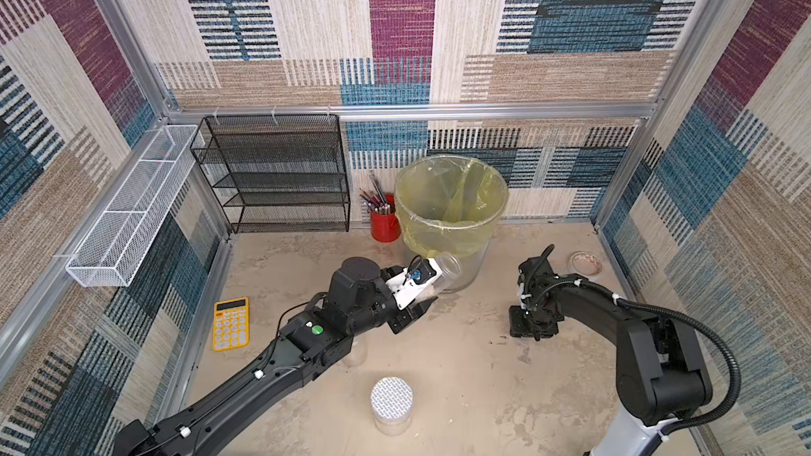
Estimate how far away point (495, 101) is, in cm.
96.4
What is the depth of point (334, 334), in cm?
54.3
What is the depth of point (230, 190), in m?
1.158
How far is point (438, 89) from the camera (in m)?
0.934
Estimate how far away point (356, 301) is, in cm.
55.9
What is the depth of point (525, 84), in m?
0.929
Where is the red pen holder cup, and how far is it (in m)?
(385, 230), 1.178 m
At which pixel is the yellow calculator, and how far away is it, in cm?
(232, 318), 100.9 cm
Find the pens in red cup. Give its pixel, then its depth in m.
(381, 205), 1.045 m
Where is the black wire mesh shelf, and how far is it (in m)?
(269, 173), 1.123 m
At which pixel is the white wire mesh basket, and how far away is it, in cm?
(172, 152), 93.4 cm
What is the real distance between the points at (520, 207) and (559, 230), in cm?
13.7
